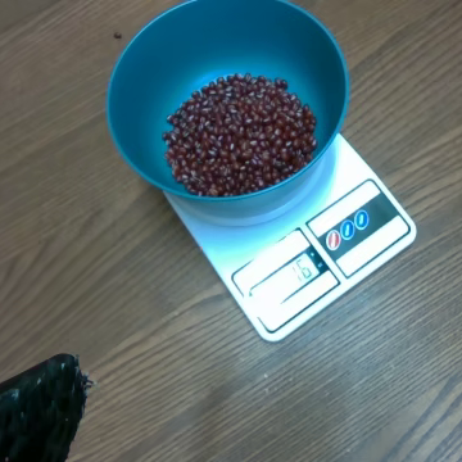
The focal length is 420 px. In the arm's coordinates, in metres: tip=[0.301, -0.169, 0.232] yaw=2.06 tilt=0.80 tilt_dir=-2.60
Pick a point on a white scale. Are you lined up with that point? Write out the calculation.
White scale: at (291, 256)
Where the gripper would land, going straight down: (299, 381)
Gap right in the image: about -0.005 m
Gap up in the image: about 0.095 m
Image right, in the arm's axes = (cos(yaw), sin(yaw)) = (cos(2.06), sin(2.06)) = (-0.470, 0.883)
Image up, in the arm's axes = (-sin(yaw), cos(yaw)) = (-0.883, -0.470)
Move = gap right * image right + gap up * image up = -0.005 * (-0.470, 0.883) + 0.095 * (-0.883, -0.470) = (-0.082, -0.049) m
New position = tip + move = (0.301, -0.169) + (-0.082, -0.049) = (0.219, -0.218) m
Length of the move = sqrt((-0.082)^2 + (-0.049)^2) = 0.096 m
Lined up (within 0.02 m)? 0.096 >= 0.02, so no
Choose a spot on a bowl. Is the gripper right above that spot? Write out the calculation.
Bowl: at (214, 39)
Where the gripper would land, going straight down: (299, 381)
Gap right in the image: about -0.068 m
Gap up in the image: about 0.260 m
Image right, in the arm's axes = (cos(yaw), sin(yaw)) = (cos(2.06), sin(2.06)) = (-0.470, 0.883)
Image up, in the arm's axes = (-sin(yaw), cos(yaw)) = (-0.883, -0.470)
Move = gap right * image right + gap up * image up = -0.068 * (-0.470, 0.883) + 0.260 * (-0.883, -0.470) = (-0.198, -0.182) m
New position = tip + move = (0.301, -0.169) + (-0.198, -0.182) = (0.103, -0.351) m
Length of the move = sqrt((-0.198)^2 + (-0.182)^2) = 0.269 m
Lined up (within 0.02 m)? 0.269 >= 0.02, so no
